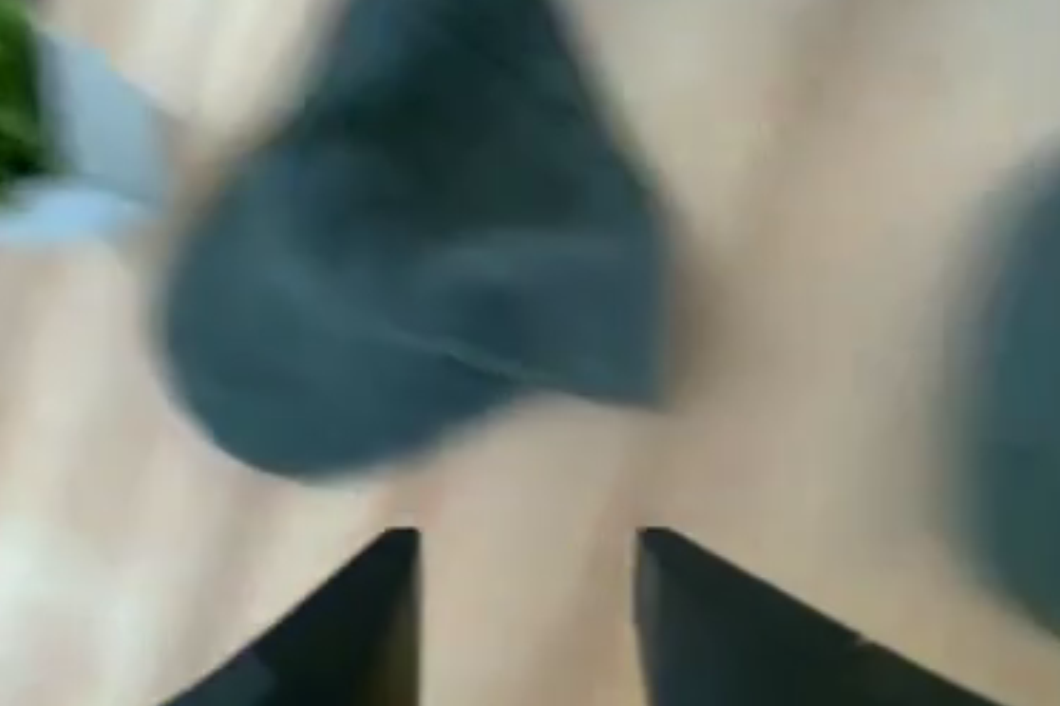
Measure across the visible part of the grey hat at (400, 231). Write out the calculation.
Real size ~ 15.7 cm
Endpoints: (349, 1), (445, 431)
Size in the image = sqrt((445 - 349)**2 + (431 - 1)**2) = 441 px
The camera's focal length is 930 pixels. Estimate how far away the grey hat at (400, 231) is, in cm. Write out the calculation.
Depth = focal length * real size / size in the image = 930 * 15.7 / 441 = 33.1 cm
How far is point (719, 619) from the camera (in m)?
0.079
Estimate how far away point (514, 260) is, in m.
0.299
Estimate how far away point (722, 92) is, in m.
0.313
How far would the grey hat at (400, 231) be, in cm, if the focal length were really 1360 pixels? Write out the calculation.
Depth = focal length * real size / size in the image = 1360 * 15.7 / 441 = 48.4 cm
